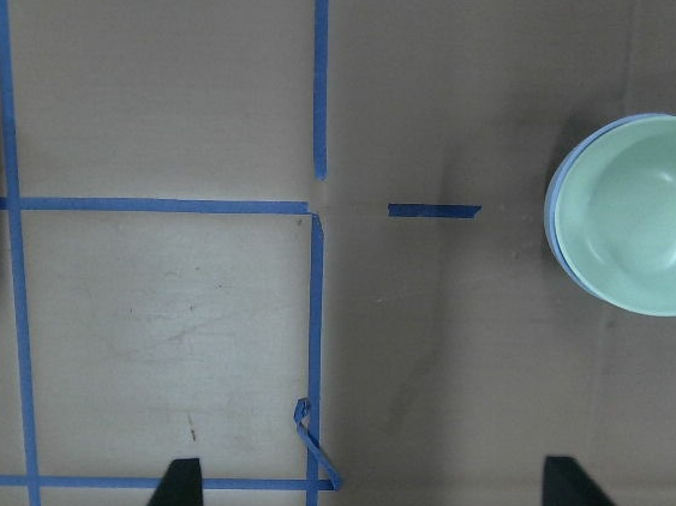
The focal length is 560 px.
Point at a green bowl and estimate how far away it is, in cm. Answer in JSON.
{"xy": [647, 226], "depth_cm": 43.9}
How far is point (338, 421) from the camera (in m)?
0.473
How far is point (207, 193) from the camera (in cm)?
44.0
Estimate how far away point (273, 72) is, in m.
0.425
